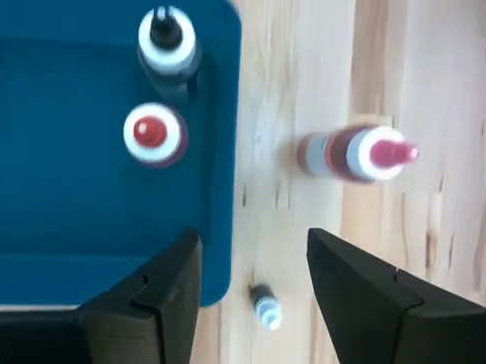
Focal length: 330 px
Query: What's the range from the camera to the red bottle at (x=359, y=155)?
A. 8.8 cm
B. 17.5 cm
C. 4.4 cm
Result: B. 17.5 cm
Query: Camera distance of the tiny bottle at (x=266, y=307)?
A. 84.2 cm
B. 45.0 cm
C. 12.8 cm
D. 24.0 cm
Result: D. 24.0 cm
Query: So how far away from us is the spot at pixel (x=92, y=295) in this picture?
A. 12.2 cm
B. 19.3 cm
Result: B. 19.3 cm
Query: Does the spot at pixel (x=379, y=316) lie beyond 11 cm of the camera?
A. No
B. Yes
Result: A. No
